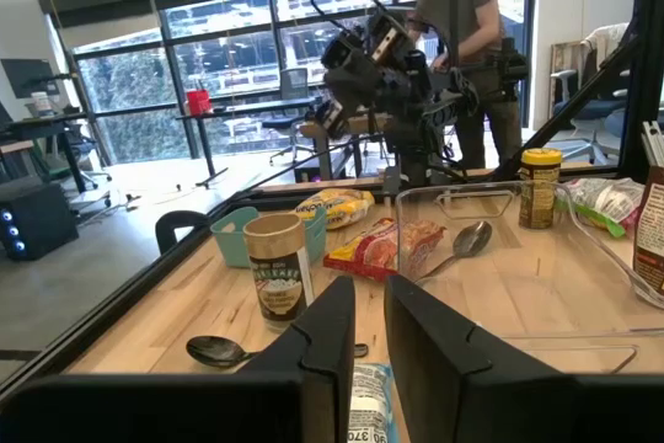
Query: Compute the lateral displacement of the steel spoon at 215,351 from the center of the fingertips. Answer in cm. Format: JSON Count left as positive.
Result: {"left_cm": 12.3}
